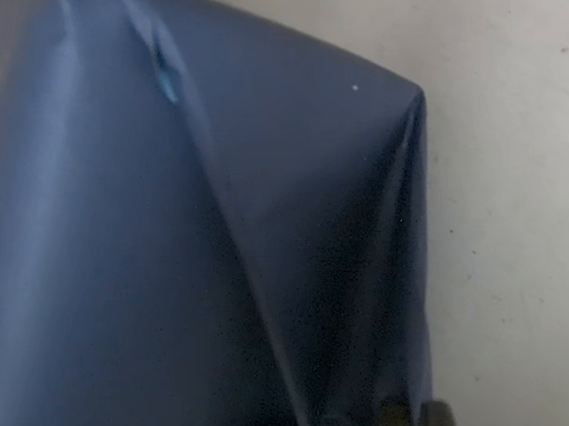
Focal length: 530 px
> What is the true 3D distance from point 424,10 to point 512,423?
11.3 centimetres
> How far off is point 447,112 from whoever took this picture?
14.4 centimetres
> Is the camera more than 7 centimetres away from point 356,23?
yes
